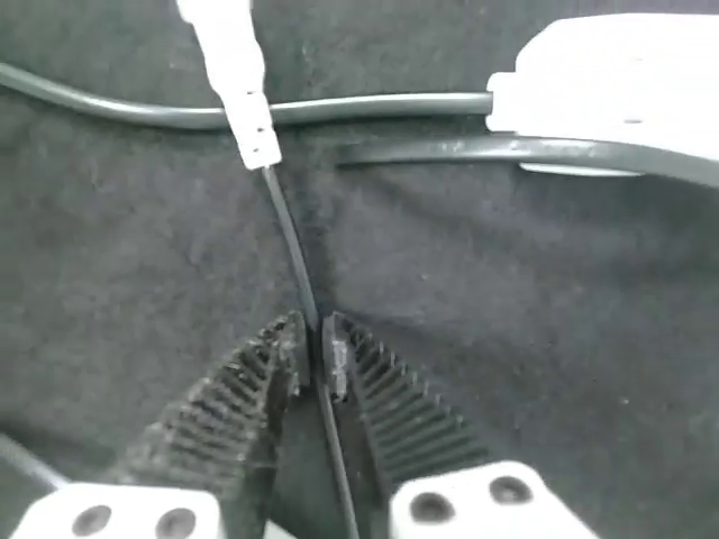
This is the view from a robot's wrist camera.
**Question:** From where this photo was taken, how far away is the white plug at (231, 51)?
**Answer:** 4.5in.

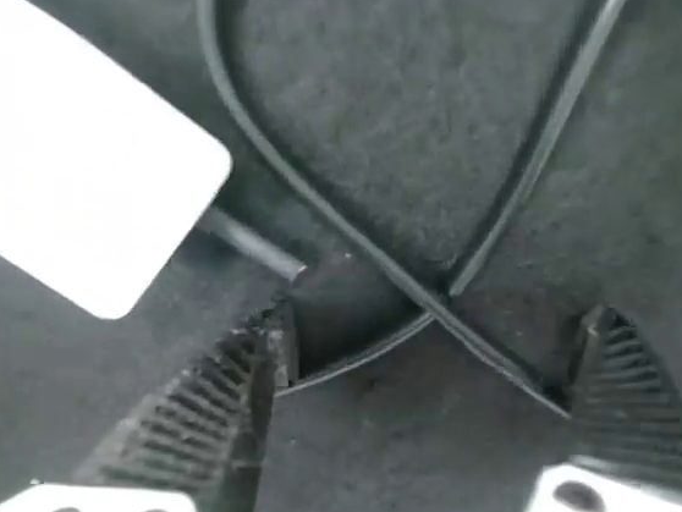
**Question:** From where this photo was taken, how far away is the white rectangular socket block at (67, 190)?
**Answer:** 3.5in.

